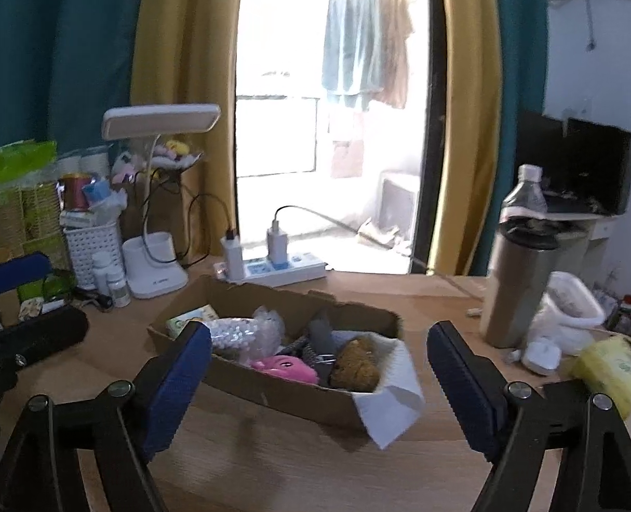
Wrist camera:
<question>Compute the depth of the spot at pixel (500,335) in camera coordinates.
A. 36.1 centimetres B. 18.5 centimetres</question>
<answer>A. 36.1 centimetres</answer>
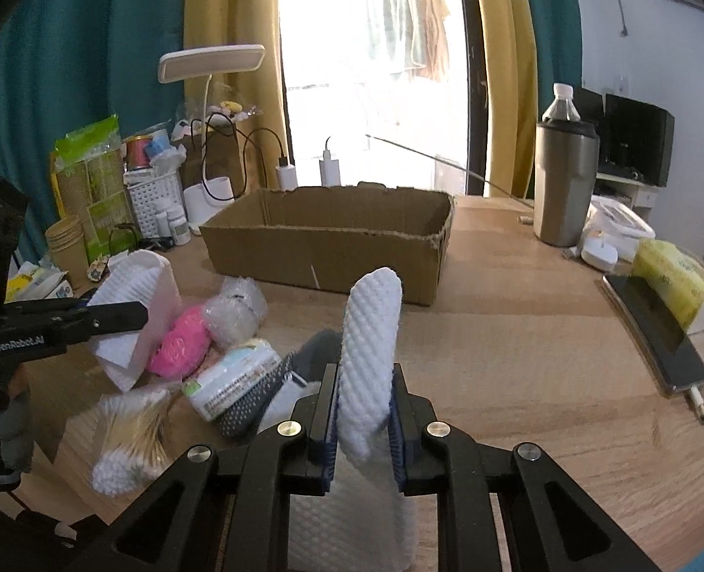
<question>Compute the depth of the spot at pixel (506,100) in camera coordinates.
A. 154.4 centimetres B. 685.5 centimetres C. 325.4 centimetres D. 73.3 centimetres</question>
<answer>D. 73.3 centimetres</answer>
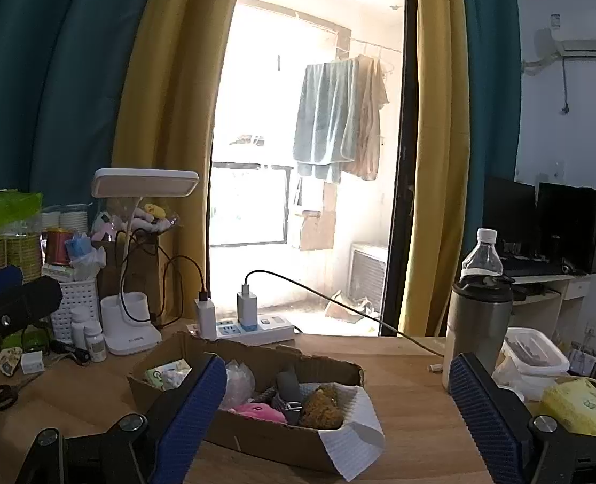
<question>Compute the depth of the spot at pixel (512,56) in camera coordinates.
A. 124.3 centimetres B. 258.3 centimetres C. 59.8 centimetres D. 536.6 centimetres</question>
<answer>A. 124.3 centimetres</answer>
